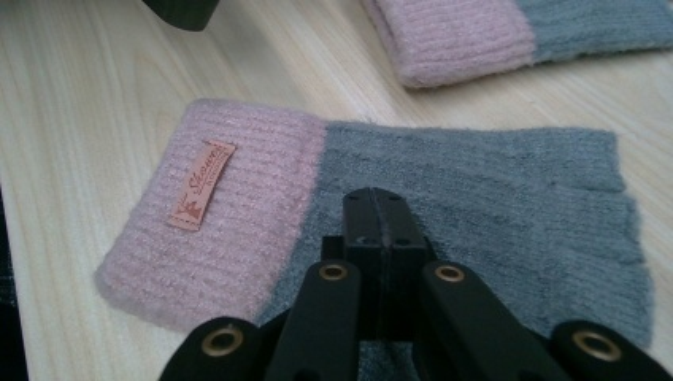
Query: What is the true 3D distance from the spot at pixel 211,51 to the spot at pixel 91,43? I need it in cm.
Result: 6.4 cm
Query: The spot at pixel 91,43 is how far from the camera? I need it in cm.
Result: 17.0 cm
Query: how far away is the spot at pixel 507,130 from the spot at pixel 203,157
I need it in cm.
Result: 11.6 cm
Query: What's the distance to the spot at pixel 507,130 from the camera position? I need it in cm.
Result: 13.0 cm
